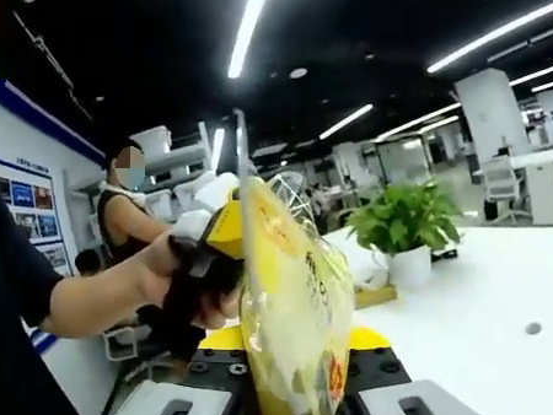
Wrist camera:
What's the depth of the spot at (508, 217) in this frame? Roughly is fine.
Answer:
The camera sees the spot at (508, 217) at a depth of 2.3 m.
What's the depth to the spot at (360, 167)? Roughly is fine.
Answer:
The spot at (360, 167) sits 5.1 m from the camera.
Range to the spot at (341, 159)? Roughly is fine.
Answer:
Looking through the camera, the spot at (341, 159) is about 5.2 m away.
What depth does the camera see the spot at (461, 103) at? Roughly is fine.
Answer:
The camera is separated from the spot at (461, 103) by 3.9 m.
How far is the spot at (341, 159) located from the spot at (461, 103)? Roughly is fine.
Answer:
Going straight from the spot at (341, 159) to the spot at (461, 103) covers 2.9 m.
